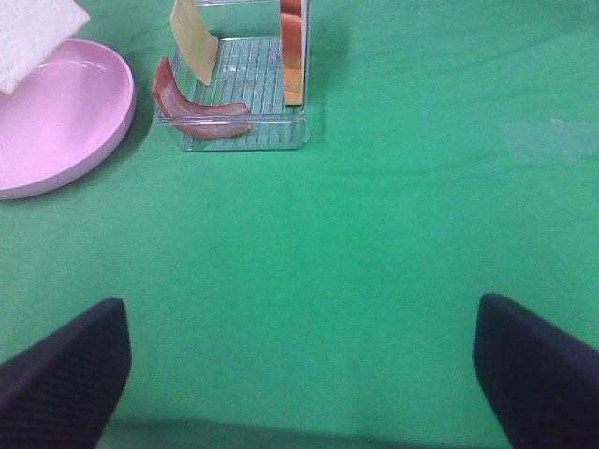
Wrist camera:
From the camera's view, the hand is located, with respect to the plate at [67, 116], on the right.
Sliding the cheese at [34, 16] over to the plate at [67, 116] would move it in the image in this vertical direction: down.
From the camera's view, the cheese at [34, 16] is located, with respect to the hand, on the left.
